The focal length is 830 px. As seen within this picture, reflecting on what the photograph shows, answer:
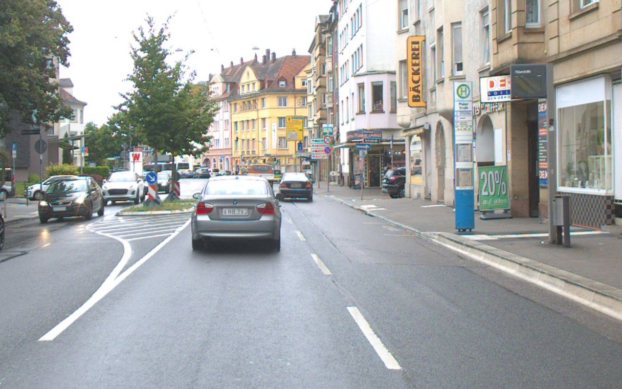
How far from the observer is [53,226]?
83.7 ft

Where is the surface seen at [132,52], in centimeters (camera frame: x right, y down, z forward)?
(-682, -516, 3109)

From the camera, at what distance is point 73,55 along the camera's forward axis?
1486 inches

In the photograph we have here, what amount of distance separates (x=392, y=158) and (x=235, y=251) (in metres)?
39.4

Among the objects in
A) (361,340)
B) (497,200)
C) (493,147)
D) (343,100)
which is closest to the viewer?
(361,340)

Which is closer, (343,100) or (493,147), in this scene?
(493,147)

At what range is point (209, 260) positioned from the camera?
1445cm

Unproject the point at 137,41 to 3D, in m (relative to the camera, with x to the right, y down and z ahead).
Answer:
(-6.53, -5.49, 30.69)

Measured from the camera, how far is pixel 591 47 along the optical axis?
18.8 m

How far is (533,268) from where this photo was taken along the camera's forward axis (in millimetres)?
13051

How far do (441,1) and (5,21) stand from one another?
658 inches

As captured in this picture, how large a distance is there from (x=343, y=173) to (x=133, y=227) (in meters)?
49.5

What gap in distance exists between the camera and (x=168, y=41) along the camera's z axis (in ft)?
101

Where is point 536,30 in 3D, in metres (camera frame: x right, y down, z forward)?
(5.90, -4.08, 21.82)

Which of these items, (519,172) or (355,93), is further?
(355,93)

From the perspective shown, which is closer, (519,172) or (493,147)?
(519,172)

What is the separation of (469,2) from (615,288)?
20249 millimetres

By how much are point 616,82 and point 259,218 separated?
884cm

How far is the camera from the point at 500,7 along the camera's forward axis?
23642 mm

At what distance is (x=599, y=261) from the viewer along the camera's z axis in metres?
13.2

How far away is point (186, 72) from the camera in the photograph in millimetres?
30297

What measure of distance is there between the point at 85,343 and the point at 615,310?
6.18 m

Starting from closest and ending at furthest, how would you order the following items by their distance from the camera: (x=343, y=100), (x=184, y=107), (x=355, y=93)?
(x=184, y=107)
(x=355, y=93)
(x=343, y=100)
